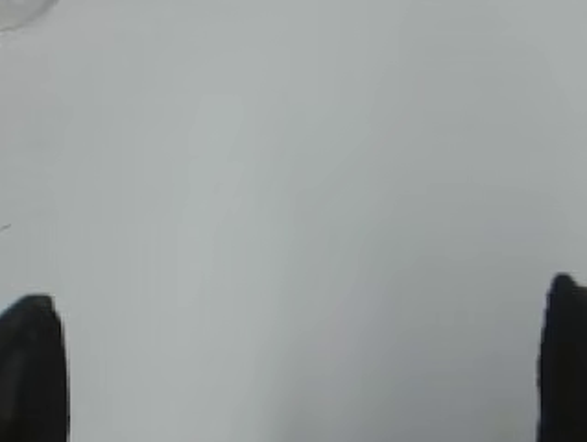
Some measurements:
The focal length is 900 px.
In this picture, how far from the camera is the point at (239, 380)?
In this image, the depth of the point at (239, 380) is roughly 33.6 cm.

Looking at this photo, is the point at (163, 431) farther from the camera than the point at (233, 32)?
no

I'd like the distance from the camera to the point at (397, 204).
The camera sees the point at (397, 204) at a depth of 36.9 cm.

I want to know how far the point at (298, 154) is from the camera.
Measured from the camera, the point at (298, 154) is 38.3 cm away.

What is the distance between the point at (239, 380) and the point at (250, 82), measured point to point?
The distance separating the point at (239, 380) and the point at (250, 82) is roughly 13.8 cm.

